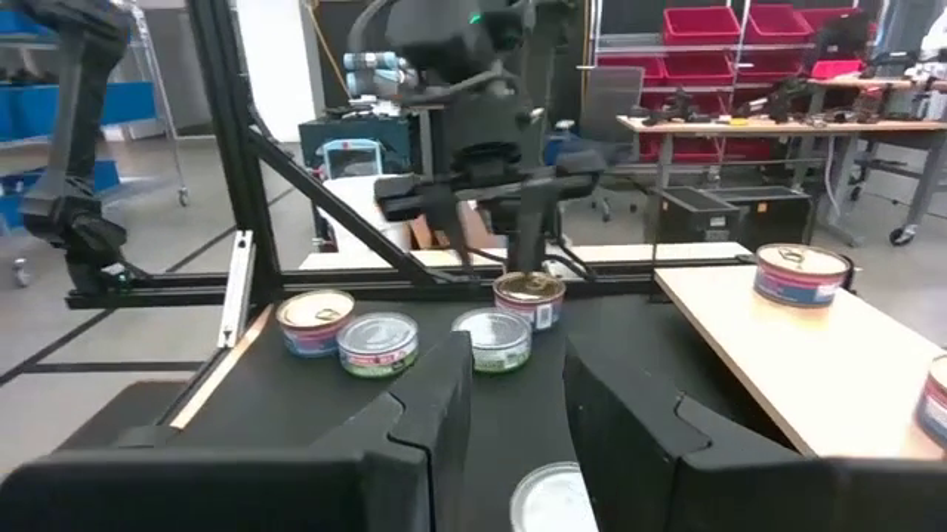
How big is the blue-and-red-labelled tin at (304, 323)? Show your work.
Actual size ~ 7.1 cm
Endpoints: (280, 323), (346, 323)
Apparent size = 346 - 280 = 66 px
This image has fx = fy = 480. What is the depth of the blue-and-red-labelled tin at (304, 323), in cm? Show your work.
Depth = focal length * actual size / apparent size = 480 * 7.1 / 66 = 51.6 cm
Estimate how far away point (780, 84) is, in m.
3.061
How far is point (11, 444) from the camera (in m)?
1.582
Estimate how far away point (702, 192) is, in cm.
228.5
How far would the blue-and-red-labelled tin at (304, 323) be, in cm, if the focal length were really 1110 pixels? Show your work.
Depth = focal length * actual size / apparent size = 1110 * 7.1 / 66 = 119.4 cm
